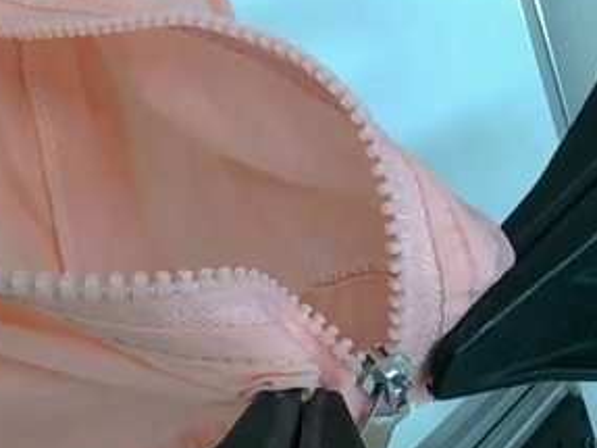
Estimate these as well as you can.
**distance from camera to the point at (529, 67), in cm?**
59.5 centimetres.

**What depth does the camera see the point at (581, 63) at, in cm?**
67.7 centimetres.

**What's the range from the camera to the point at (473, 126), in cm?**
52.9 centimetres.

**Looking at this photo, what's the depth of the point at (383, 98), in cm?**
46.8 centimetres.

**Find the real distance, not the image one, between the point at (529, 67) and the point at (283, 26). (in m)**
0.247 metres.

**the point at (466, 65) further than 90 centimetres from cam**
No.

